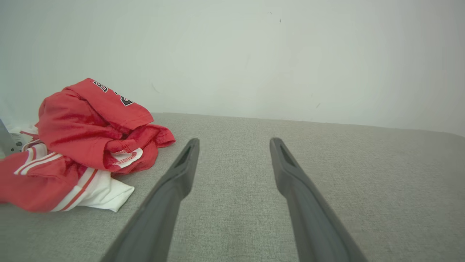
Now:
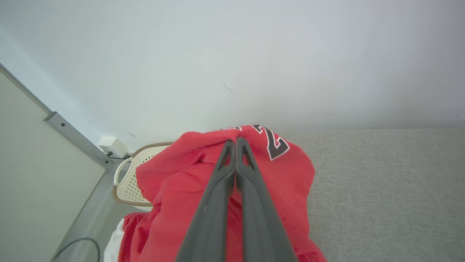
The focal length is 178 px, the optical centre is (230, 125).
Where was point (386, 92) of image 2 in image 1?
[257, 99]
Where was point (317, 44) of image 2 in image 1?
[216, 65]
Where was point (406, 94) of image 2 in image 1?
[267, 101]
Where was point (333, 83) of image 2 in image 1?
[227, 91]
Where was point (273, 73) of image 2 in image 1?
[191, 80]
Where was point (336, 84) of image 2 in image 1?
[228, 91]
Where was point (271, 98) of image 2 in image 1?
[191, 98]
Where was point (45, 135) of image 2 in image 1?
out of view
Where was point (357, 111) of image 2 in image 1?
[243, 112]
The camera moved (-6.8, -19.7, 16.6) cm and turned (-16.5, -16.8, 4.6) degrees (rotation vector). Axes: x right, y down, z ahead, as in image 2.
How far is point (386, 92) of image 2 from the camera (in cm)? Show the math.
In image 1: (257, 99)
Lens distortion: too large to triangulate
Estimated depth ≈ 33.7 cm
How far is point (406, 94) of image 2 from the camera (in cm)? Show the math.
In image 1: (267, 101)
Lens distortion: too large to triangulate
Estimated depth ≈ 33.0 cm
